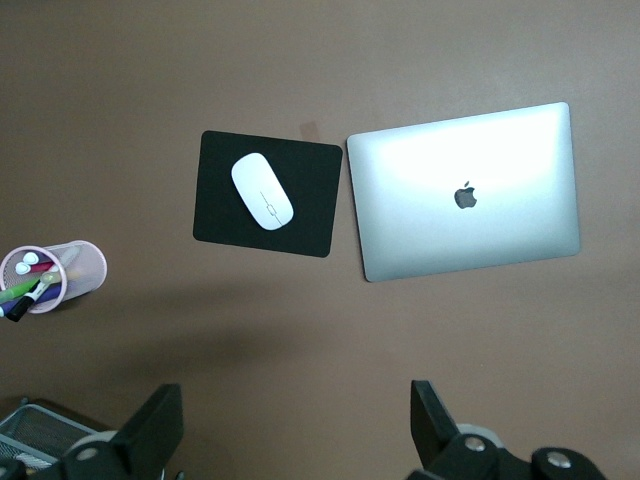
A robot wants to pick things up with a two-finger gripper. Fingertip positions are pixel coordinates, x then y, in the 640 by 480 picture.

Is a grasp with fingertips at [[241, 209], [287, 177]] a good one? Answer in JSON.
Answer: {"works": true}

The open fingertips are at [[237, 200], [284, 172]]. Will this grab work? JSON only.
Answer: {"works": true}

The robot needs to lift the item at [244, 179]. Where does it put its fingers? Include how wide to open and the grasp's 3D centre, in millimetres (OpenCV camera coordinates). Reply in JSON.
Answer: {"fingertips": [[241, 205], [286, 179]], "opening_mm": 76, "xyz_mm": [-85, -74, 558]}

